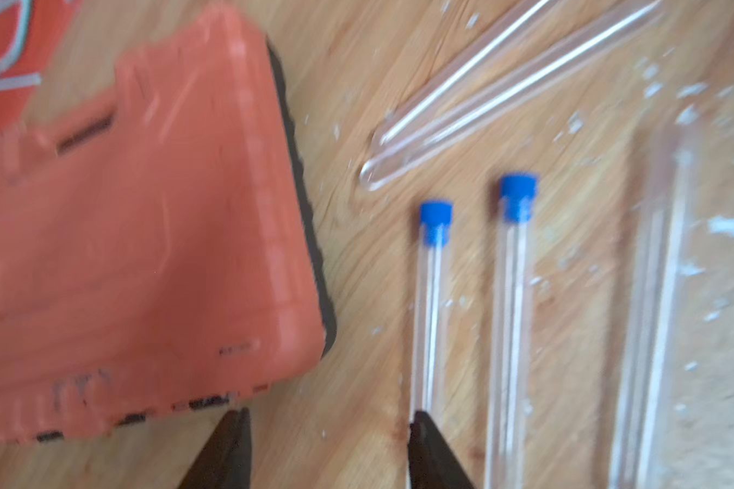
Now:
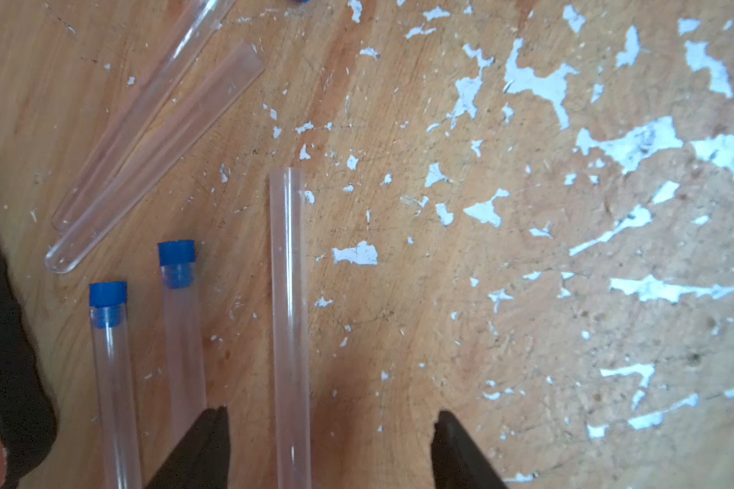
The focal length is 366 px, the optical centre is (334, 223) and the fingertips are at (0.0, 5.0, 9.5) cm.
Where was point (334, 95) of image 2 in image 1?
out of view
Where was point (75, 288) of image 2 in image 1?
[374, 205]
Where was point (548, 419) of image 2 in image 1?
out of view
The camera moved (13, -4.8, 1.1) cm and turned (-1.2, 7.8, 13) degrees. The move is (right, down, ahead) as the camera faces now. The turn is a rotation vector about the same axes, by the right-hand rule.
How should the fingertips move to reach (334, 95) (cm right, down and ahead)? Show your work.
In image 1: out of view, so can't triangulate
Estimated depth ≈ 16.3 cm
Right of the camera ≈ 0.0 cm
Down from the camera ≈ -5.3 cm
Offset = (right, down, depth) - fingertips = (0.0, -5.3, 16.3) - (0.0, 5.0, 9.5) = (0.0, -10.3, 6.8) cm
Between the fingers? no
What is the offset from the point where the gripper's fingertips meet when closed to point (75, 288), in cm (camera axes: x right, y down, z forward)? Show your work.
In image 1: (374, 205)
Lens distortion: small
With the camera's turn undone = (374, 205) rotated by (1.2, -7.8, -13) degrees = (319, 195)
Disparity in x = 319 - 75 = 244 px
Pixels from centre = 319 - 334 = -15 px
Depth = (focal length * move right - pixels from centre * move ahead) / disparity = (366 * 13 - (-15) * 1.1) / 244 = (4758 - (-16.5)) / 244 = 4774.5 / 244 = 19.6 cm
Right of the camera ≈ -13.9 cm
Down from the camera ≈ 3.3 cm
Offset = (right, down, depth) - fingertips = (-13.9, 3.3, 19.6) - (0.0, 5.0, 9.5) = (-13.9, -1.7, 10.1) cm
Between the fingers? no
